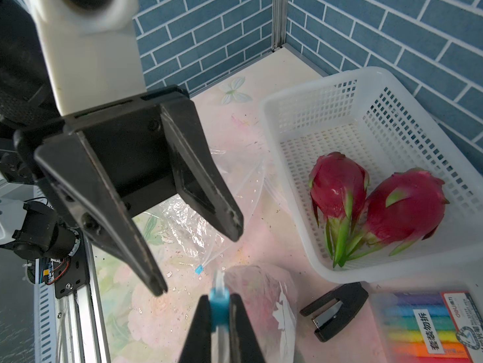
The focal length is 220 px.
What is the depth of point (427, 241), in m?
0.380
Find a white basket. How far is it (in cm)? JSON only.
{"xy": [354, 113], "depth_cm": 50.6}
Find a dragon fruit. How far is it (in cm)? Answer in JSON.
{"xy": [406, 202], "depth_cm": 32.9}
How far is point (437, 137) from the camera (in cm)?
35.6
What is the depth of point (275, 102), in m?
0.462
